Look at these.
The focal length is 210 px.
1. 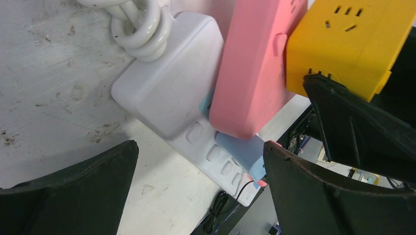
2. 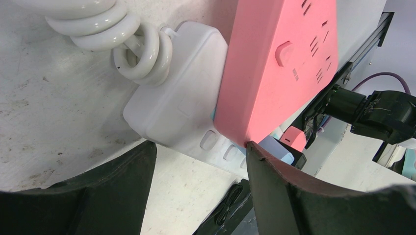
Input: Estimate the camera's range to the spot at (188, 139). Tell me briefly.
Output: The camera is 0.146 m from the spot at (188, 139).
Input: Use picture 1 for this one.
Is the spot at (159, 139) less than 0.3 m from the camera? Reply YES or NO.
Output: YES
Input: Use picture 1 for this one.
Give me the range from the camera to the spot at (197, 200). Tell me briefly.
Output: The camera is 0.278 m from the spot at (197, 200).
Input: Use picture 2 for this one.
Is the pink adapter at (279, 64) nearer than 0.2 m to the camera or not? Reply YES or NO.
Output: YES
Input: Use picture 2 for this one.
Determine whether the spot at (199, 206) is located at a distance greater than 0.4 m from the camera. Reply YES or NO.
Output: NO
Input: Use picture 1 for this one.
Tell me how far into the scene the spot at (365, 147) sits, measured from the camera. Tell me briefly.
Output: The depth is 0.159 m.
